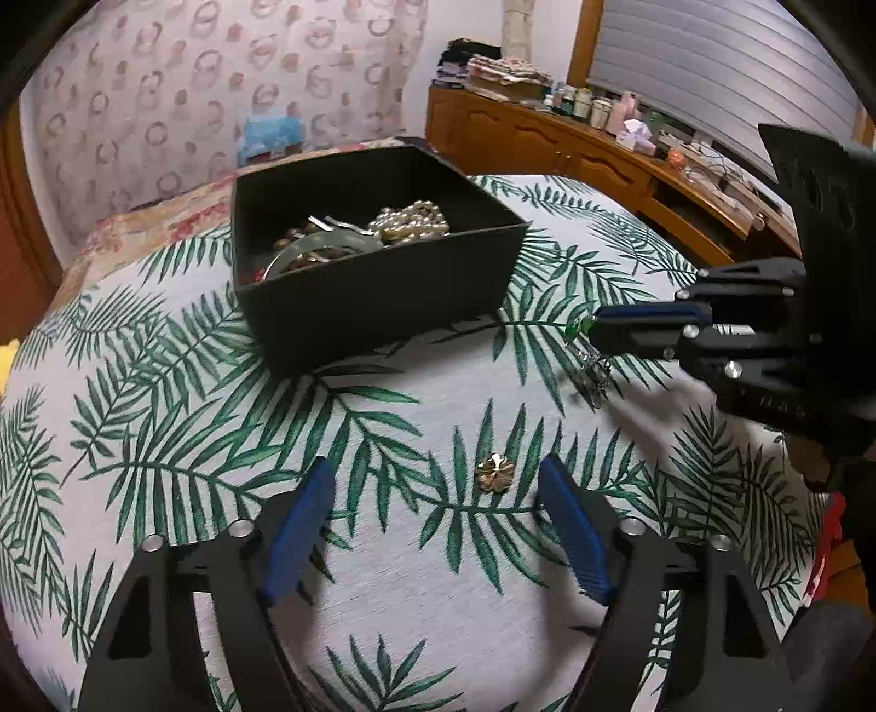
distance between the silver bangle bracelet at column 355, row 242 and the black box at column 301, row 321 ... 0.07 m.
